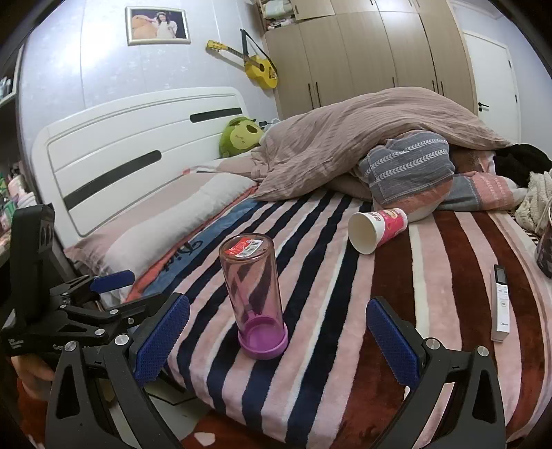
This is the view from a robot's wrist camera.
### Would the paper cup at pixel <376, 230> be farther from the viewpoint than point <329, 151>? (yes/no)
no

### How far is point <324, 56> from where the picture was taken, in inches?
58 inches from the camera.

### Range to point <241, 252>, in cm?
Maybe 21 centimetres.

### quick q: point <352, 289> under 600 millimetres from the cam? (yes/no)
yes

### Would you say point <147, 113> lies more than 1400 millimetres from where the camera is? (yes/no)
no

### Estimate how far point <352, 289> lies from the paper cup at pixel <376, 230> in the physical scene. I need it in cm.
Around 12 centimetres, point to point.

